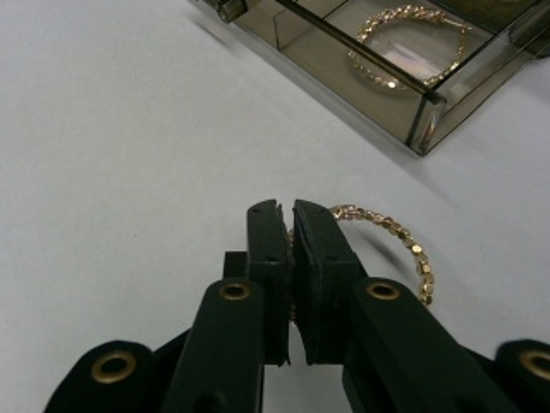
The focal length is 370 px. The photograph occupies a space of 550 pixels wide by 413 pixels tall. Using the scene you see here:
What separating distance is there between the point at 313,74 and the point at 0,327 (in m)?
0.15

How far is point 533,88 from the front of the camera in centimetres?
14.6

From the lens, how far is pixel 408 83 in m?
0.11

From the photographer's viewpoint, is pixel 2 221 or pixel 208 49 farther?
pixel 208 49

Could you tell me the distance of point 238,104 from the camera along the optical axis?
156mm

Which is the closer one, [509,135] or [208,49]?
[509,135]

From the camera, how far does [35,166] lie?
0.15 meters

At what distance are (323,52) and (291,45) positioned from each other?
2.1cm

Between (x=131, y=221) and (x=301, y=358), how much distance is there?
0.256 ft

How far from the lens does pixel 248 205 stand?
0.14 metres

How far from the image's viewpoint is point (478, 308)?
0.370 feet

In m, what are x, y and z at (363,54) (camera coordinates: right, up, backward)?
(0.028, 0.049, -0.121)

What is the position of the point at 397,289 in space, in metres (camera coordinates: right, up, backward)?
(0.022, -0.015, -0.069)

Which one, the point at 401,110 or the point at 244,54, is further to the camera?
the point at 244,54

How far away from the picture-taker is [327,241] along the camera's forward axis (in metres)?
0.08

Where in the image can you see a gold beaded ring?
(408,47)

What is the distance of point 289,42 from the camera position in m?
0.15

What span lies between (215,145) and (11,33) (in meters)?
0.15
